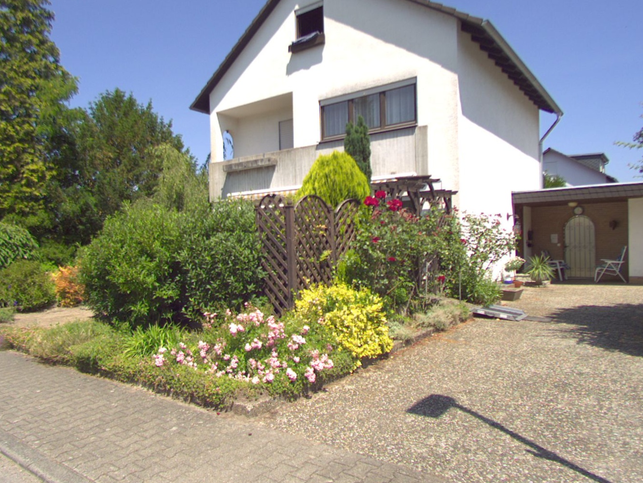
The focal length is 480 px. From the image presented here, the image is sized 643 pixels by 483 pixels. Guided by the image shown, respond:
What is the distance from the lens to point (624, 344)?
6.46 m

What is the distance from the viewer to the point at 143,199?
17377 mm

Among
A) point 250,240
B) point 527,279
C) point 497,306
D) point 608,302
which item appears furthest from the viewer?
point 527,279

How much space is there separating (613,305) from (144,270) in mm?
9056

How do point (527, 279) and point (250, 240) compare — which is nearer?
point (250, 240)

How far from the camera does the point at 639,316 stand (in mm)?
8689

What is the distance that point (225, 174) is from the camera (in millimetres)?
14754

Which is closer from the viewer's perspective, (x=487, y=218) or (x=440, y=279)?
(x=440, y=279)

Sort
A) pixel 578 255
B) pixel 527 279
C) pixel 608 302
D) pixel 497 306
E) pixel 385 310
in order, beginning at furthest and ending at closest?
pixel 578 255
pixel 527 279
pixel 608 302
pixel 497 306
pixel 385 310

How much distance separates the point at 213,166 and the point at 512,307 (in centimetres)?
954

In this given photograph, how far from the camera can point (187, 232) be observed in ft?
21.5

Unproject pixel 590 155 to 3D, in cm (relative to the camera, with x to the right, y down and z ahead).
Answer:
(2308, -714, 4347)

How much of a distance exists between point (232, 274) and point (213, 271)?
12.0 inches

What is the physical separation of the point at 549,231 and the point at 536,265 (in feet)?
10.4

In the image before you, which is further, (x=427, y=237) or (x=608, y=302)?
(x=608, y=302)

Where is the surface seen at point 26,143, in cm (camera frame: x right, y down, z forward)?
(-1069, -346, 1662)

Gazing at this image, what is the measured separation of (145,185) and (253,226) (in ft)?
48.8

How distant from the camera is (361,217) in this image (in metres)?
7.17

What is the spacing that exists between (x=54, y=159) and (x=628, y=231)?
19.3 m

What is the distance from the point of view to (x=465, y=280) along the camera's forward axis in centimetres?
992

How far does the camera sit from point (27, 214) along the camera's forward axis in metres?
16.2

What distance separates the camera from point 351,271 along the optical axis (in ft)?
22.8

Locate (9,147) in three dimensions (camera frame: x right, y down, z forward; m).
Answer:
(-10.99, -3.24, 16.08)
